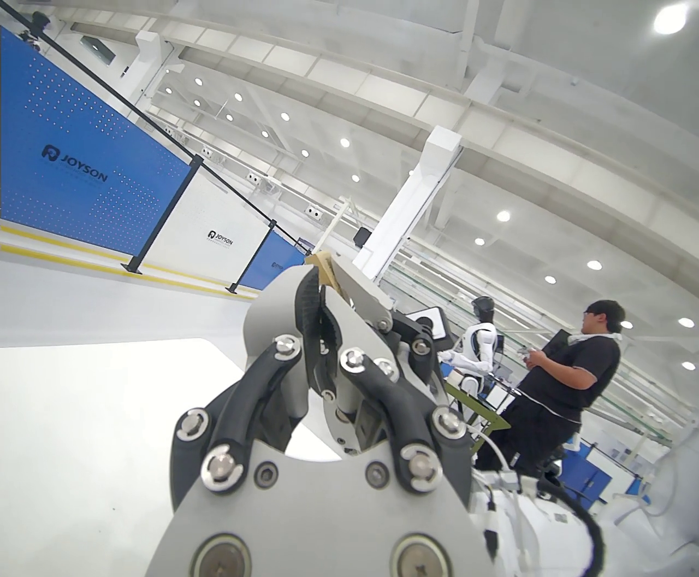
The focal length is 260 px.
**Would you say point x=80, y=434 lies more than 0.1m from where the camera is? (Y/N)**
Y

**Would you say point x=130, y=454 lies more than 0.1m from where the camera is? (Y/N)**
Y

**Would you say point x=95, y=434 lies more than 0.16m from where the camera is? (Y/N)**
Y

